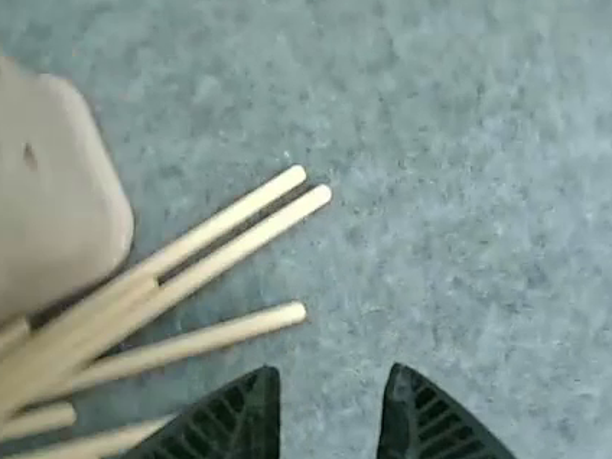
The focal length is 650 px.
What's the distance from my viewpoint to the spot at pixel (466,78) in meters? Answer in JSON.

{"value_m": 0.202}

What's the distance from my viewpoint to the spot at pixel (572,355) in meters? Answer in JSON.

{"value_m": 0.181}

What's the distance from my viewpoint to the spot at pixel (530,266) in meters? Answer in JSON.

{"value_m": 0.189}

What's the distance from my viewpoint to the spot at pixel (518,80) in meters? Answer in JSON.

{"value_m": 0.200}

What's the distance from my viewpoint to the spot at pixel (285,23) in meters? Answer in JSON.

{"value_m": 0.216}

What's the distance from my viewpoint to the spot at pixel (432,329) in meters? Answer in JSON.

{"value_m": 0.190}

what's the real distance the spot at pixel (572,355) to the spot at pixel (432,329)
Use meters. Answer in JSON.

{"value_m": 0.039}

